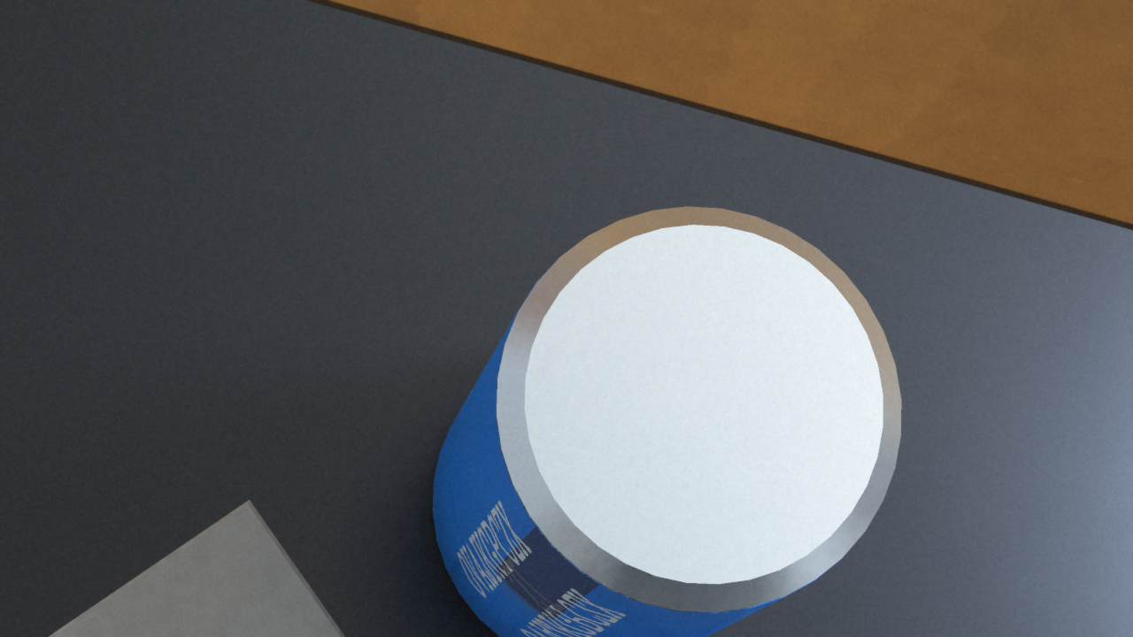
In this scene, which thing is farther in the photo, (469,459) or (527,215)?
(527,215)

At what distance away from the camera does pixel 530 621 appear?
1.724 ft

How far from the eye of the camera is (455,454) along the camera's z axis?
0.523 metres

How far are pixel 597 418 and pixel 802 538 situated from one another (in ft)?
0.123

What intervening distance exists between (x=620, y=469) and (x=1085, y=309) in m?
0.177

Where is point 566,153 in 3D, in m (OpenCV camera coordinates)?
(0.000, -0.034, 0.590)

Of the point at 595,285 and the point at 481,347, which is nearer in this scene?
the point at 595,285

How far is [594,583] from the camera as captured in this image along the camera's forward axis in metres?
0.456

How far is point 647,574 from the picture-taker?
0.451m

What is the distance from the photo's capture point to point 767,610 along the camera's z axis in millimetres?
577

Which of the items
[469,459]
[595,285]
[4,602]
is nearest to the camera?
[595,285]

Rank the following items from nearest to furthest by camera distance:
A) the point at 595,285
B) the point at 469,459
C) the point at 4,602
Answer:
the point at 595,285
the point at 469,459
the point at 4,602

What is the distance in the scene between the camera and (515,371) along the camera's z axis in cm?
45.6

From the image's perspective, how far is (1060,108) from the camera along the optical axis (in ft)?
4.184

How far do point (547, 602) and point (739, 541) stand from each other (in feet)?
0.178

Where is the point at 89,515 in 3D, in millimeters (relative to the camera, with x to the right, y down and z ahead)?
(-93, 38, 562)

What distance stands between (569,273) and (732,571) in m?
0.054

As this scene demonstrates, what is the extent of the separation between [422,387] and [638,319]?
12.5 centimetres

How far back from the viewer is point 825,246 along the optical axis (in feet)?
1.947

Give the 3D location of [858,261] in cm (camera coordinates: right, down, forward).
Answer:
(6.0, -1.2, 59.4)

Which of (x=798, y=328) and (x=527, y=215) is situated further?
(x=527, y=215)

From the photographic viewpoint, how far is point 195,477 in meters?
0.566

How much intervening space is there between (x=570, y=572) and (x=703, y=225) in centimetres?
6.0
